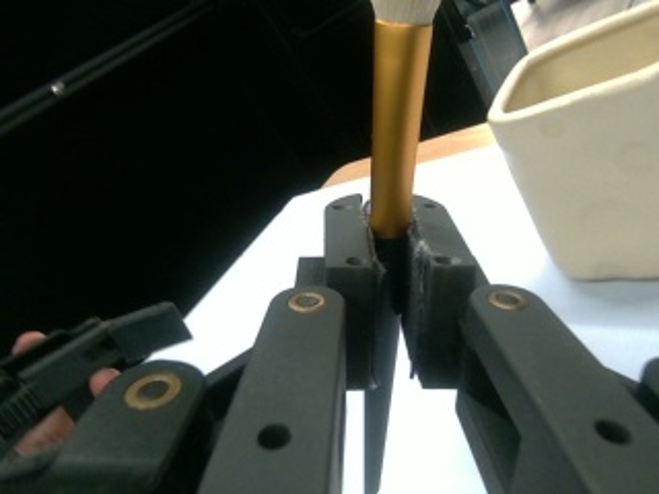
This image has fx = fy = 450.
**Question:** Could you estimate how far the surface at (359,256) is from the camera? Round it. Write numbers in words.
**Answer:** Nine centimetres

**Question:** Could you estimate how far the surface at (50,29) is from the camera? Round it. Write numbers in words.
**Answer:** One hundred seven centimetres

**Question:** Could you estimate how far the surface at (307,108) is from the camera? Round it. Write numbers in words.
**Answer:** One hundred fifty-two centimetres

